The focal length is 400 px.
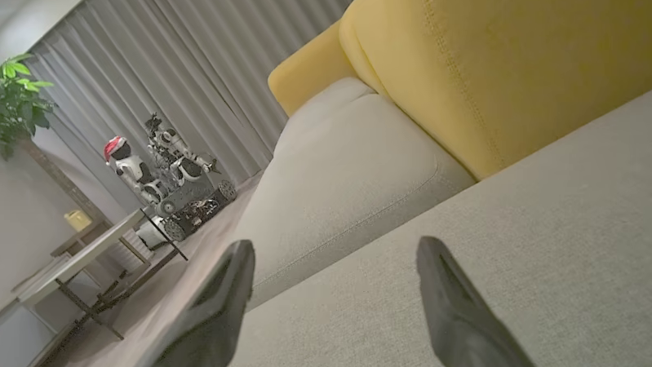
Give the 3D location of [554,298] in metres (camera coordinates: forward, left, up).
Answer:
(0.248, -0.145, -0.073)

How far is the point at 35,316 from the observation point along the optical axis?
2314 mm

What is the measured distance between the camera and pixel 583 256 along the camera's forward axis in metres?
0.264

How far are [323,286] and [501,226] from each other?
204 millimetres

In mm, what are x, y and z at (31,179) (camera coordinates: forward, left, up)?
(3277, 2400, 30)

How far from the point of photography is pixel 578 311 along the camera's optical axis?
0.231 metres

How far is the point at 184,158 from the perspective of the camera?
3509 millimetres

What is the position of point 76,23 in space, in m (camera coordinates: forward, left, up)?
(3.647, 2.196, 1.408)

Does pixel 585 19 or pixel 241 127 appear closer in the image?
pixel 585 19

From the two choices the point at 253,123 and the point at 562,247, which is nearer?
the point at 562,247

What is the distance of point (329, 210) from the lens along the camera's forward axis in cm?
72.4

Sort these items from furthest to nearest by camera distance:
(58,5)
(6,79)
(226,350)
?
(58,5)
(6,79)
(226,350)

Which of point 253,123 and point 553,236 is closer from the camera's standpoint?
point 553,236

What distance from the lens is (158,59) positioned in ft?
12.180

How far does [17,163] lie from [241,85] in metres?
1.950

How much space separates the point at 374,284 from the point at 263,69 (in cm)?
357.9

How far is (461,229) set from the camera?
38.1 centimetres

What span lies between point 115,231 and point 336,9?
99.83 inches

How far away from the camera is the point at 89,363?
206.5cm

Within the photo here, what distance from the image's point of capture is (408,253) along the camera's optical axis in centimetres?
40.1

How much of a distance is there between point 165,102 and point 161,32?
60.0 cm

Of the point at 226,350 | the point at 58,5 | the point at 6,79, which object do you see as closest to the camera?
the point at 226,350

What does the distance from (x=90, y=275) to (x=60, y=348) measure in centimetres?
54.5
